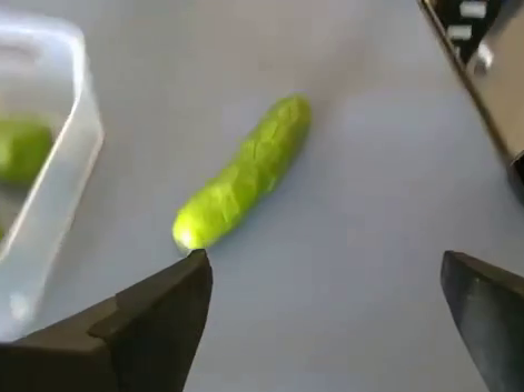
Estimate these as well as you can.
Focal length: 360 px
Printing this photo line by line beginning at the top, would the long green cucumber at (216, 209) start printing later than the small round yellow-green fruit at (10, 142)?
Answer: yes
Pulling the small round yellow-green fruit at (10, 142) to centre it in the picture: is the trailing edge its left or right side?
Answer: left
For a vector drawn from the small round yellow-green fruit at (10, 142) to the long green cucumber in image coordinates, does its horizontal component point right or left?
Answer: right
